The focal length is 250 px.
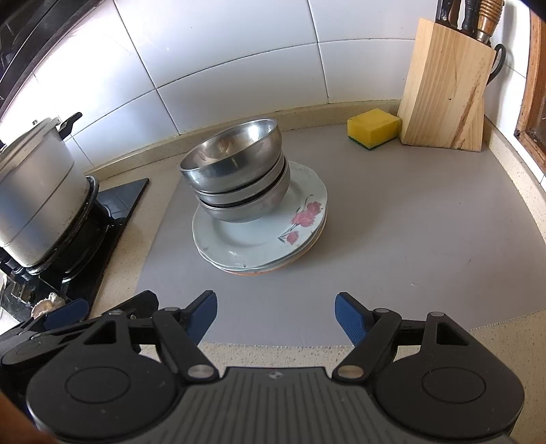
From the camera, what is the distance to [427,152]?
34.6 cm

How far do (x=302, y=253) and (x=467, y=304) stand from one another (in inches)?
7.59

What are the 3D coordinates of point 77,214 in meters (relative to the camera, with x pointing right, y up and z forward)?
(-0.347, 0.038, 0.343)

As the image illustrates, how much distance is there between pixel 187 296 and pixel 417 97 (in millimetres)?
426

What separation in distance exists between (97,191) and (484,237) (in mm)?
624

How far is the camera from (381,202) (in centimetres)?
30.8

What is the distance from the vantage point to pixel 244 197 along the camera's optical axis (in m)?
0.25

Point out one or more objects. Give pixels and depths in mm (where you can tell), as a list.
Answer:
- wooden knife block [447,92]: 262 mm
- yellow sponge [374,128]: 348 mm
- grey mat [392,239]: 271 mm
- large lidded metal pot [31,202]

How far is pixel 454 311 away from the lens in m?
0.20

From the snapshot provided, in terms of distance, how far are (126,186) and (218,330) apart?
442 mm

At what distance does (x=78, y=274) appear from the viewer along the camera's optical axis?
0.38 m

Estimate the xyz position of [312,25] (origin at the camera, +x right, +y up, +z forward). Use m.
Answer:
(0.061, 0.349, 0.305)

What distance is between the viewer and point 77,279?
368 millimetres

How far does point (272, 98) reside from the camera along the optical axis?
16.98 inches

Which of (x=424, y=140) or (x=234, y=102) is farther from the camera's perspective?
(x=234, y=102)

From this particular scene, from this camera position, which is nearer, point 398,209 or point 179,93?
point 398,209

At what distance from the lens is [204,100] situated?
43.8 centimetres

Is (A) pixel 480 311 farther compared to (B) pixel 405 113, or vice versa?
(B) pixel 405 113
